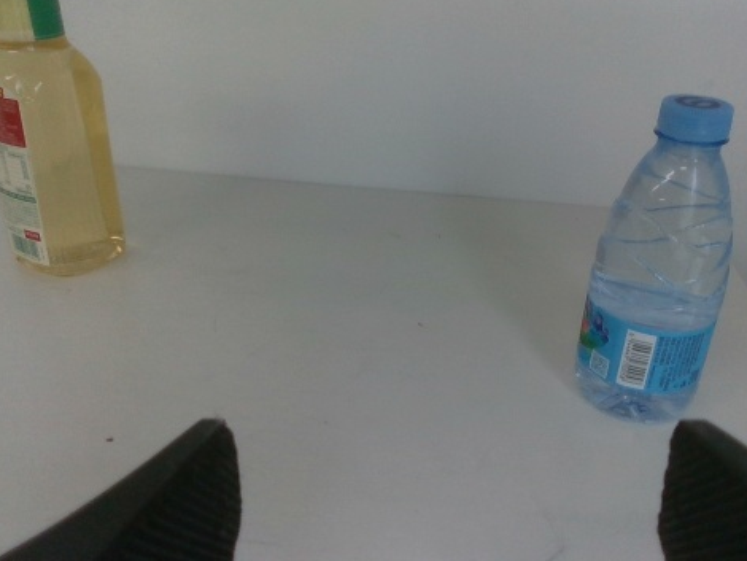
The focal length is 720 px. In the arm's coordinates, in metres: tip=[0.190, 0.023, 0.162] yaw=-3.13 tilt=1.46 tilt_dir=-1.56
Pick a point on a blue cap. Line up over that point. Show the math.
Blue cap: at (695, 116)
Where the gripper would land: below the picture
Error right in the picture ≈ 0.113 m
Error up in the picture ≈ 0.222 m
Picture right, in the arm's axes = (cos(yaw), sin(yaw)) = (cos(-3.13), sin(-3.13)) = (-1.000, -0.012)
Picture up, in the arm's axes = (-sin(yaw), cos(yaw)) = (0.012, -1.000)
Move = error right × picture right + error up × picture up = 0.113 × (-1.000, -0.012) + 0.222 × (0.012, -1.000) = (-0.110, -0.223) m
Target = tip + move = (0.190, 0.023) + (-0.110, -0.223) = (0.080, -0.200) m
Length of the move = √((-0.110)² + (-0.223)²) = 0.249 m
Lined up already (within 0.02 m)? 0.249 ≥ 0.02, so no
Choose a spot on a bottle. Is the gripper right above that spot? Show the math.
Bottle: at (34, 81)
Where the gripper would land: below the picture
Error right in the picture ≈ -0.227 m
Error up in the picture ≈ 0.324 m
Picture right, in the arm's axes = (cos(yaw), sin(yaw)) = (cos(-3.13), sin(-3.13)) = (-1.000, -0.012)
Picture up, in the arm's axes = (-sin(yaw), cos(yaw)) = (0.012, -1.000)
Move = error right × picture right + error up × picture up = -0.227 × (-1.000, -0.012) + 0.324 × (0.012, -1.000) = (0.231, -0.321) m
Target = tip + move = (0.190, 0.023) + (0.231, -0.321) = (0.421, -0.298) m
Length of the move = √(0.231² + (-0.321)²) = 0.395 m
Lined up (within 0.02 m)? 0.395 ≥ 0.02, so no
